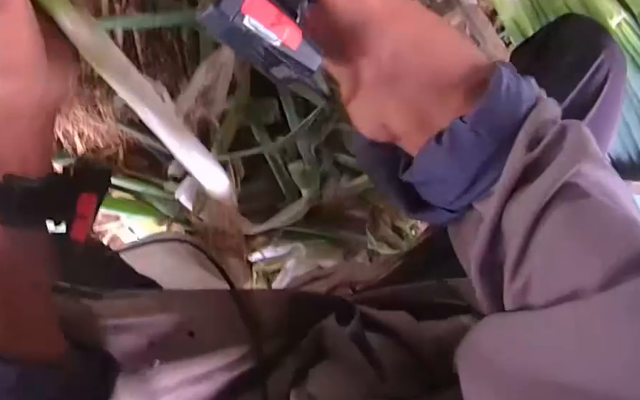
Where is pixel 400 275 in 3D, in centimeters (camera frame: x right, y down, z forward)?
(11.5, 10.5, 60.6)

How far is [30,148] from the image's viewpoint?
239 mm

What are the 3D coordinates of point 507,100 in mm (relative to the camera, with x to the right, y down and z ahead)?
(121, -54, 255)

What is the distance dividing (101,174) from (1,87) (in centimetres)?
9.9

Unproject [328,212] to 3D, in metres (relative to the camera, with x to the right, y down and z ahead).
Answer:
(0.015, 0.021, 0.715)

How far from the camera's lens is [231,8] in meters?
0.20

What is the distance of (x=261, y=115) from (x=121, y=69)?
387 mm

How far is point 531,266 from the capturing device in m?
0.23

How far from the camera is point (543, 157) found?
24.6 cm

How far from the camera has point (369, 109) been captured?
0.29 m

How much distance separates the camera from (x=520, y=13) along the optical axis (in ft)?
1.95

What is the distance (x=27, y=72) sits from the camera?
0.708 feet

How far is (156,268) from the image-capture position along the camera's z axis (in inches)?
20.51

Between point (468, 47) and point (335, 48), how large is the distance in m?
0.09

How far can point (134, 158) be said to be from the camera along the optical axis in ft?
2.22
